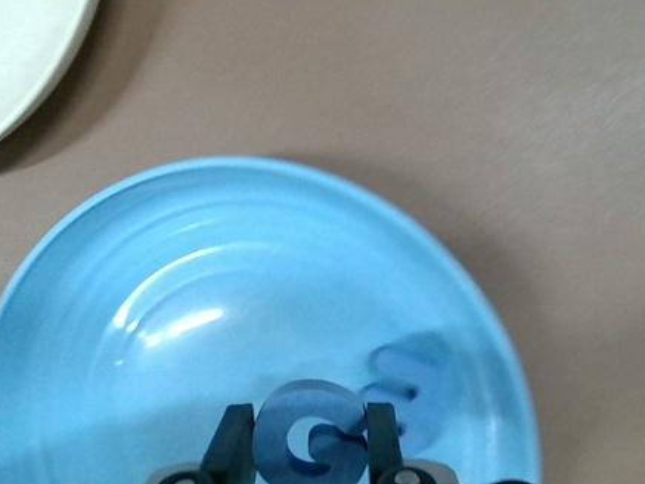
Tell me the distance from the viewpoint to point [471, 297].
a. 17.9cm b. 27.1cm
a
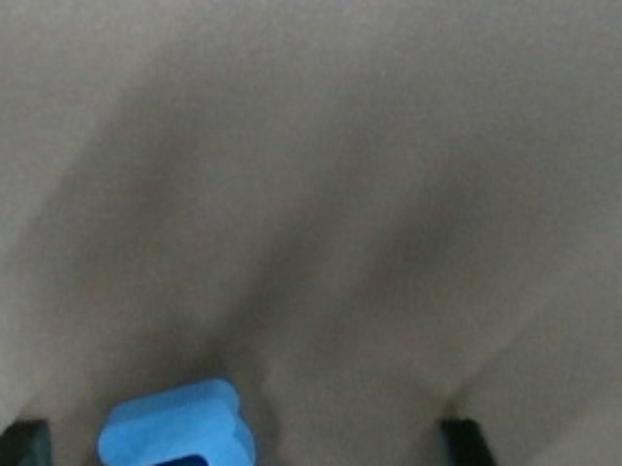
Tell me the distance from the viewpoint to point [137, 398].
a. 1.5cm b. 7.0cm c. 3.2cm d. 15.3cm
d
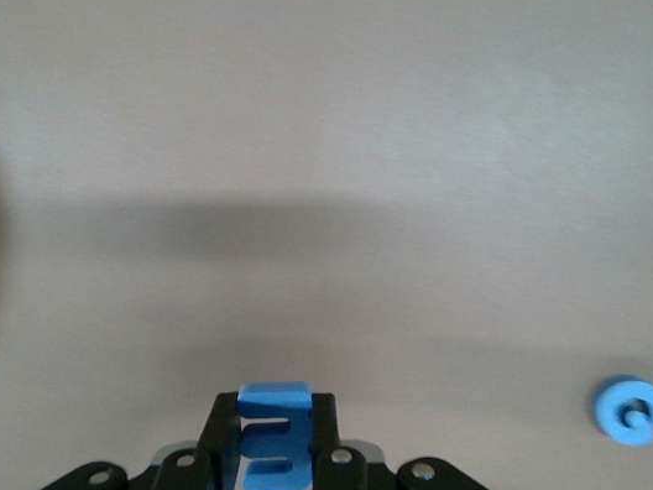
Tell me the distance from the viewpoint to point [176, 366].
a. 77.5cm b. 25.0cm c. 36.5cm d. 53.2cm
b
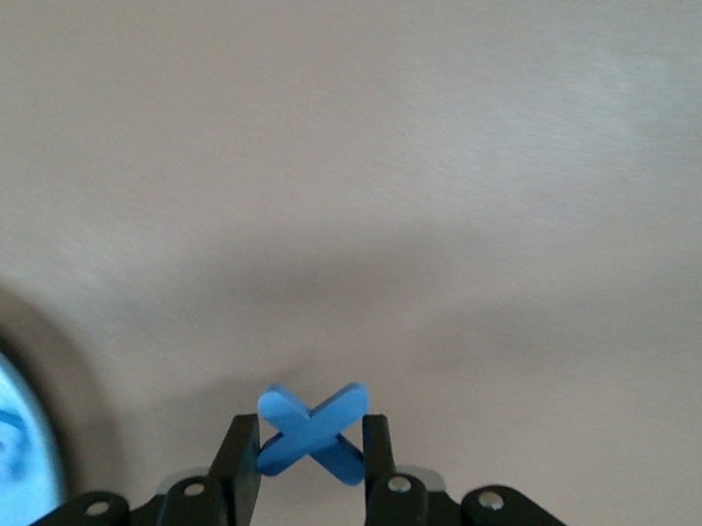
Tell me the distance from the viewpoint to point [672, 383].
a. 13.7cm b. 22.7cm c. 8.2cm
b
